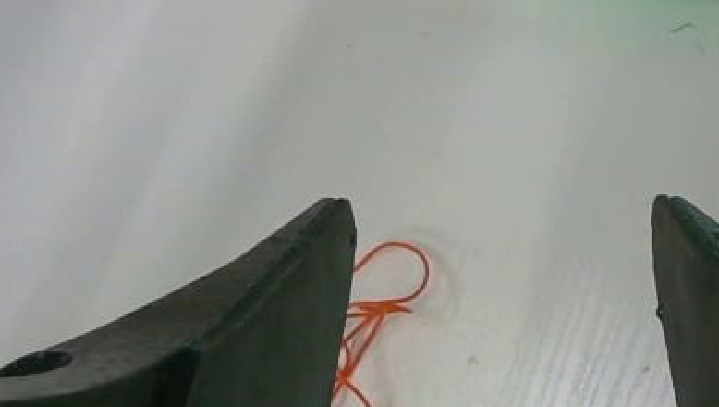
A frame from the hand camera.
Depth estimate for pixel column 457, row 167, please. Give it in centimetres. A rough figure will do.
~35 cm.
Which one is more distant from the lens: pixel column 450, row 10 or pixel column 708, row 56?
Pixel column 450, row 10.
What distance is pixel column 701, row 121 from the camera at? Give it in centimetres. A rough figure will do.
~29 cm.
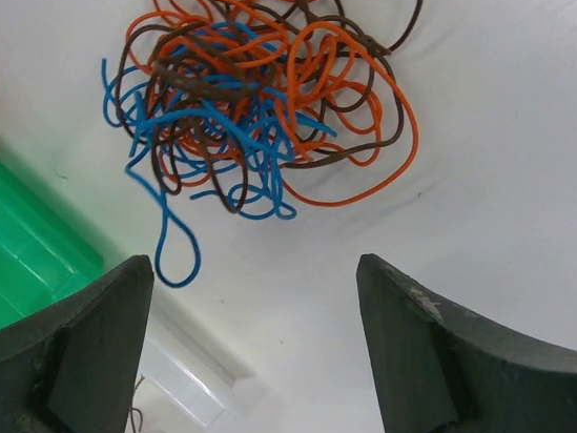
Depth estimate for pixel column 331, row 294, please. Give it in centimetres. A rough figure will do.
~24 cm.
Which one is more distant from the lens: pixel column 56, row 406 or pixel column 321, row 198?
Pixel column 321, row 198.
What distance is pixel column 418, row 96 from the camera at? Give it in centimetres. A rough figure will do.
~17 cm.
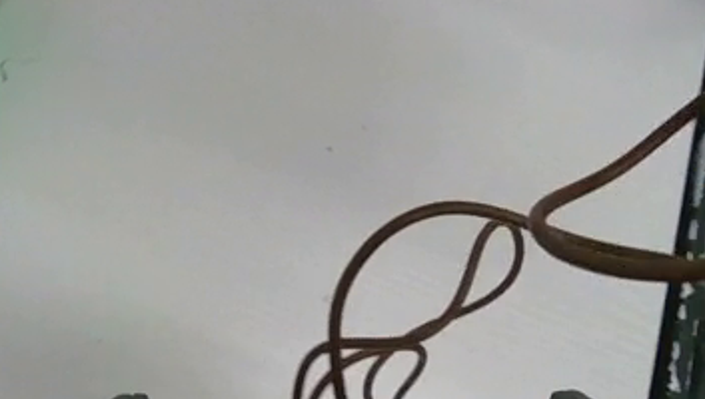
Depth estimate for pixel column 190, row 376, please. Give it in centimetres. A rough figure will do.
~32 cm.
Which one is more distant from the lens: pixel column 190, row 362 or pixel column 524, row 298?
Pixel column 524, row 298.
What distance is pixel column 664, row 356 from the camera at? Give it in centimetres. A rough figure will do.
~39 cm.
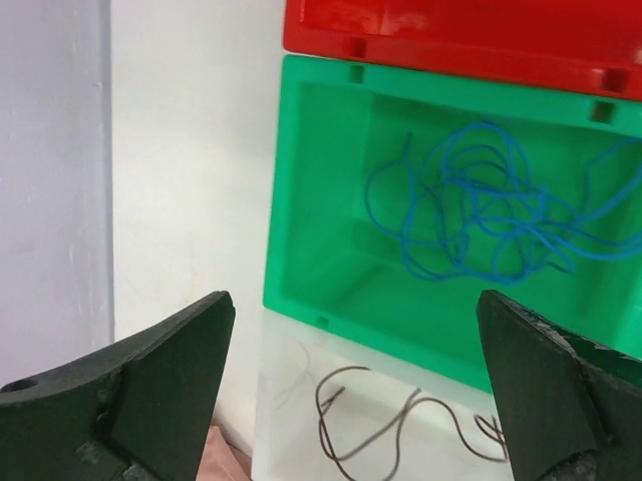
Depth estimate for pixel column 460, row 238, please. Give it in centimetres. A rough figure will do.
~24 cm.
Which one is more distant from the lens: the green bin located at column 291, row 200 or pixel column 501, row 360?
The green bin located at column 291, row 200.
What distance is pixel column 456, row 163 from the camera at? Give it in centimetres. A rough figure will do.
~23 cm.
